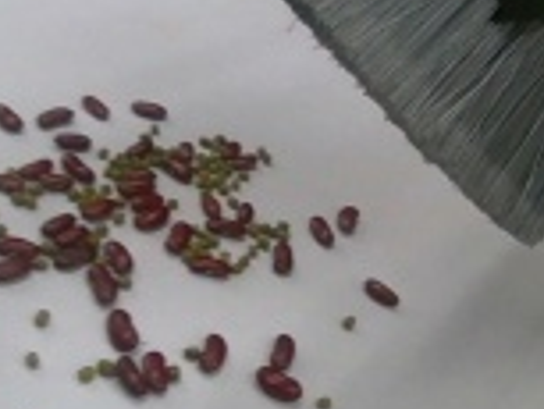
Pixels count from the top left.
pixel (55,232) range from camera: 27.5 centimetres
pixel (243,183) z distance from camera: 33.9 centimetres
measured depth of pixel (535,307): 32.9 centimetres
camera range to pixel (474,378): 28.4 centimetres
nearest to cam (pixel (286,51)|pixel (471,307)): pixel (471,307)
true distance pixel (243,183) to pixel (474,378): 12.6 centimetres
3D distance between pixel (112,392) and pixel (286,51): 27.5 centimetres
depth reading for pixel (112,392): 23.2 centimetres
